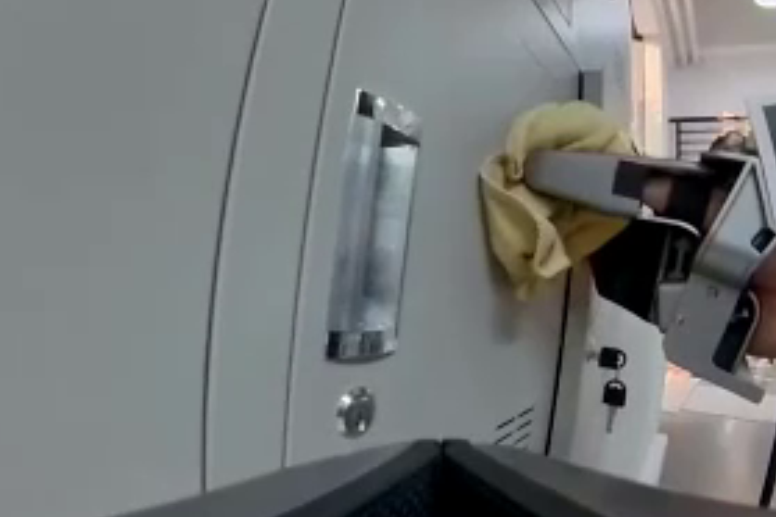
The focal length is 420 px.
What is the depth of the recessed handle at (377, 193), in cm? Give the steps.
Actual size ≈ 10.9 cm
Opposite edges: (359, 362), (387, 102)
Size in pixels = √((387 − 359)² + (362 − 102)²) = 262 px
Distance = focal length × actual size / size in pixels = 420 × 10.9 / 262 = 17.5 cm
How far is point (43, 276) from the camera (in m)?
0.078
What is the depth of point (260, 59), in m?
0.122
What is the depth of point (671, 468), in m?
2.176
